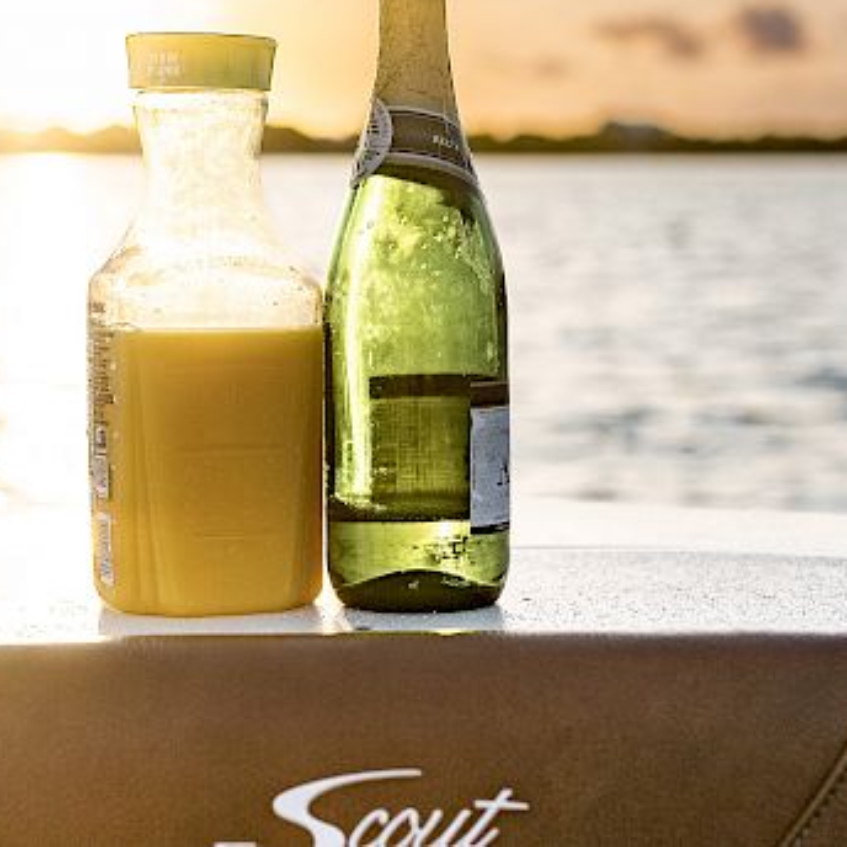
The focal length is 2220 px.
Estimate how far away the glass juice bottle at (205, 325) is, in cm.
131.5
